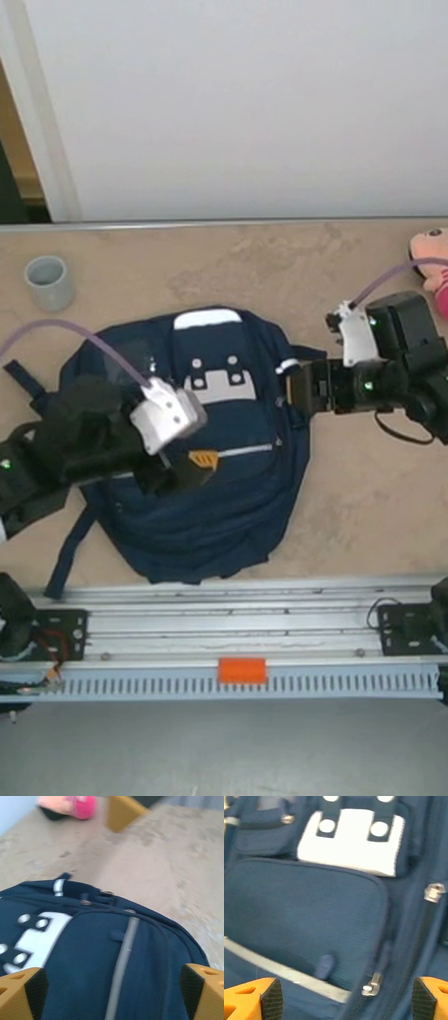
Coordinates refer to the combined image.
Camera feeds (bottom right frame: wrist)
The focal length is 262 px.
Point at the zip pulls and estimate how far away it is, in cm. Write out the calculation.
Pixel: (368, 986)
Edge pixels: (367, 996), (390, 951)
Apparent size = √((390 - 367)² + (996 - 951)²) = 51 px
True size ≈ 3.8 cm
Depth = focal length · true size / apparent size = 262 · 3.8 / 51 = 19.5 cm
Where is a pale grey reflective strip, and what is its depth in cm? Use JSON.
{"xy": [260, 960], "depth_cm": 24.2}
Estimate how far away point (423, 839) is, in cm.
22.2
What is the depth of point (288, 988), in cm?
21.2
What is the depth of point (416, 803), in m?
0.228
